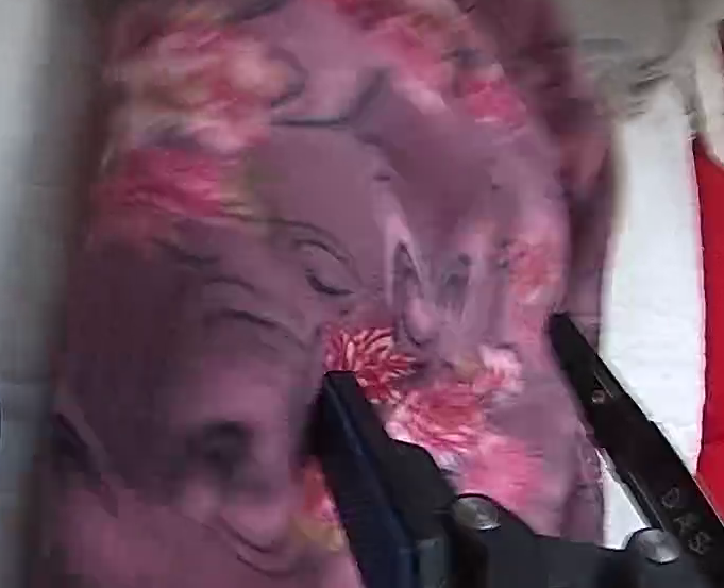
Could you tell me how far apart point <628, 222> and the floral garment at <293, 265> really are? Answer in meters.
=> 0.268 meters.
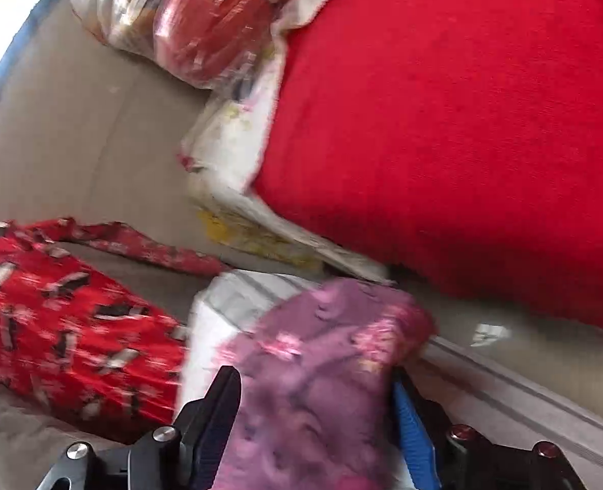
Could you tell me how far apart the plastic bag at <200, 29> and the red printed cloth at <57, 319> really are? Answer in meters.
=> 0.320 meters.
